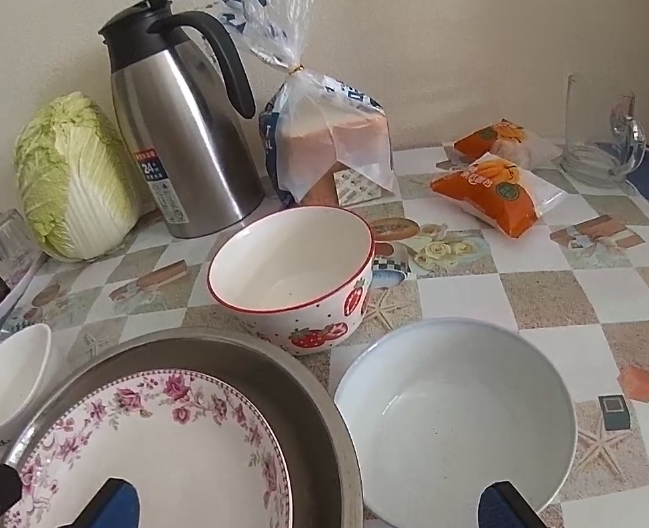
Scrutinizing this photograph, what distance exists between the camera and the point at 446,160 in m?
0.472

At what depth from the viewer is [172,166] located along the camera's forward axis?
398mm

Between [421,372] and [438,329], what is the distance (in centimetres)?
2.4

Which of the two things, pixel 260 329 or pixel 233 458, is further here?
pixel 260 329

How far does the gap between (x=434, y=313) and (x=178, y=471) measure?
0.653 feet

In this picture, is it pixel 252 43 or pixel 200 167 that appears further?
pixel 200 167

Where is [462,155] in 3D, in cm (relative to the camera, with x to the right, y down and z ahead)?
(16.8, -14.0, 47.5)

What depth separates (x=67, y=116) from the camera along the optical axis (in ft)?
1.221

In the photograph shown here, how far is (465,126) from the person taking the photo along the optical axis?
502 mm

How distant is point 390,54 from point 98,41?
1.225ft

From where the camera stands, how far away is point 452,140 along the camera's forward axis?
51.7 centimetres

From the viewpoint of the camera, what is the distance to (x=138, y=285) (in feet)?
1.313

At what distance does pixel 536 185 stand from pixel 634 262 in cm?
11.2

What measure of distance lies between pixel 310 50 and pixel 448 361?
0.411 m

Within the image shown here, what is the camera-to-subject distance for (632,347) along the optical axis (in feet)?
0.733

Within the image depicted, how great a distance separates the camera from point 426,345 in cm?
20.6

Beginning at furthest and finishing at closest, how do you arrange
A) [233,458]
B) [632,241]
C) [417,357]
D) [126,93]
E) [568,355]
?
[126,93] → [632,241] → [568,355] → [417,357] → [233,458]

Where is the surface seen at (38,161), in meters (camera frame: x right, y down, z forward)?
(-0.307, -0.134, 0.366)

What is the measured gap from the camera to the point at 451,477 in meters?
0.179

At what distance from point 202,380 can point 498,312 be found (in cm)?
20.5

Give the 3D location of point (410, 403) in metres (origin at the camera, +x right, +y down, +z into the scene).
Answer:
(0.046, 0.072, 0.203)

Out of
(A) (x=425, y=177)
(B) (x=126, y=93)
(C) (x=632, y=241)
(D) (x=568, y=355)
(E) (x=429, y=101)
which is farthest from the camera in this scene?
(E) (x=429, y=101)

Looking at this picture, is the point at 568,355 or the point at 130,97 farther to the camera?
the point at 130,97
